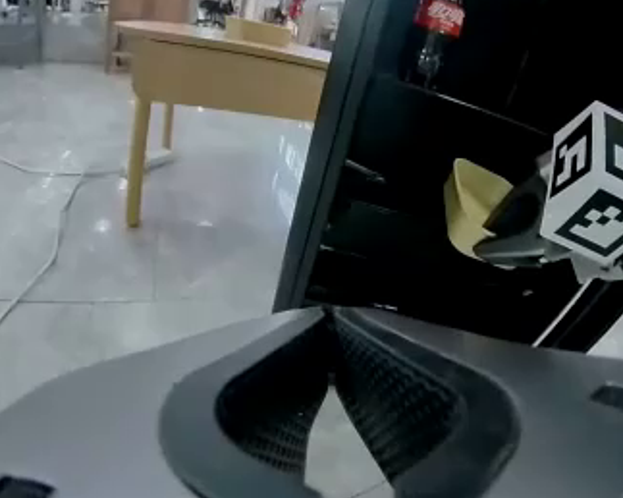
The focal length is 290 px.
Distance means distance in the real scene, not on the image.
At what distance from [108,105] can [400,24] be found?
1561 mm

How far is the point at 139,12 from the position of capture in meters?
1.448

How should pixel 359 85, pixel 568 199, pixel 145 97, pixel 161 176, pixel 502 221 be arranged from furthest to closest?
pixel 161 176
pixel 145 97
pixel 502 221
pixel 359 85
pixel 568 199

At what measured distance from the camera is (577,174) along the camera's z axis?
146 millimetres

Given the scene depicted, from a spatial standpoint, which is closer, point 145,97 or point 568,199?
point 568,199

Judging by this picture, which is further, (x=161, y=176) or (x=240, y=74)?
(x=161, y=176)

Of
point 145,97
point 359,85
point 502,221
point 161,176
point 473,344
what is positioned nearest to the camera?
point 473,344

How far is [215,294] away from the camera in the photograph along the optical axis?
602 millimetres

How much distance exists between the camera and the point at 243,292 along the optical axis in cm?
62.1

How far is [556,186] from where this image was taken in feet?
0.564

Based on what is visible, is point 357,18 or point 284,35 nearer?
point 357,18

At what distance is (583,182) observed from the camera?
0.139m

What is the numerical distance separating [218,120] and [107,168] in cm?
69.5

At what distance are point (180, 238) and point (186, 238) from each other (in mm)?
14

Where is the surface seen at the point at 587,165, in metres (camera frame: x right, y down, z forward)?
(0.176, -0.042, 0.136)

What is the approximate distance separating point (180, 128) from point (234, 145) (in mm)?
285

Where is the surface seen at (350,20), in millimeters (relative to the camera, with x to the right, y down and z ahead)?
(28, -170, 172)

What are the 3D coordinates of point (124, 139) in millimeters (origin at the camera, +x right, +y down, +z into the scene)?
(-738, -383, 979)

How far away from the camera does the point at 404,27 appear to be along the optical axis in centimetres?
25.3

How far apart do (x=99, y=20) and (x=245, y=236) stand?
8.476ft

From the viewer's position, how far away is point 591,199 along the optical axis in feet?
0.444

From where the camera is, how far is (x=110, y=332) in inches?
18.76

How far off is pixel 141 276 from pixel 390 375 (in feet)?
2.032
